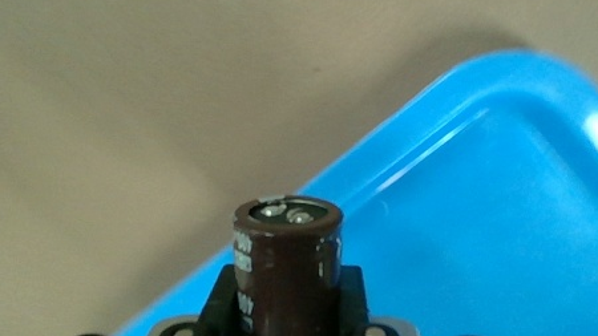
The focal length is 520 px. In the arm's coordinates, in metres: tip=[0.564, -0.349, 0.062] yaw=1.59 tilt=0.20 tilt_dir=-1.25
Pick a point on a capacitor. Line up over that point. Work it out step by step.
Capacitor: at (287, 286)
Spot straight below the gripper: (290, 313)
Error right in the picture: about 0.008 m
Error up in the picture: about 0.026 m
Picture right, in the arm's axes = (cos(yaw), sin(yaw)) = (cos(1.59), sin(1.59)) = (-0.019, 1.000)
Picture up, in the arm's axes = (-sin(yaw), cos(yaw)) = (-1.000, -0.019)
Move = error right * picture right + error up * picture up = 0.008 * (-0.019, 1.000) + 0.026 * (-1.000, -0.019) = (-0.026, 0.008) m
New position = tip + move = (0.564, -0.349) + (-0.026, 0.008) = (0.538, -0.341) m
Distance to move = sqrt((-0.026)^2 + 0.008^2) = 0.027 m
Lined up before moving (within 0.02 m)? 0.027 >= 0.02, so no
